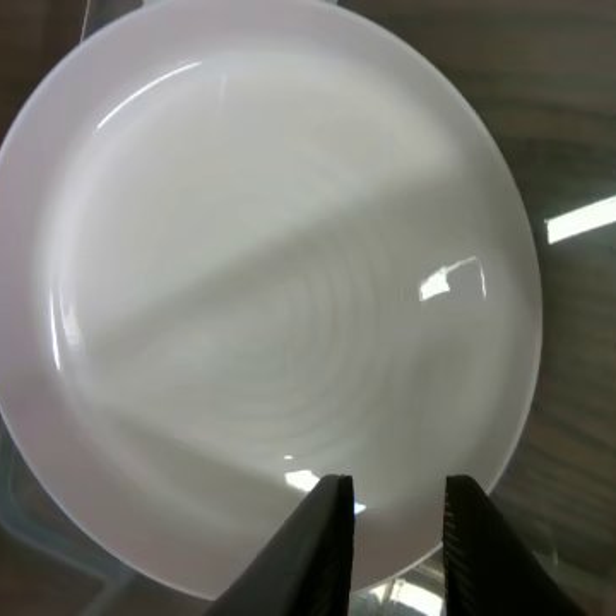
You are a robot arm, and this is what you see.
**Which direction and how far sideways to align the fingertips with the plate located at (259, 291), in mm? Roughly is fine.**
Close to 45 mm left.

**Estimate how much forward motion is left before the fingertips come level with the plate. I need it in mm. Roughly is fine.**
About 104 mm.

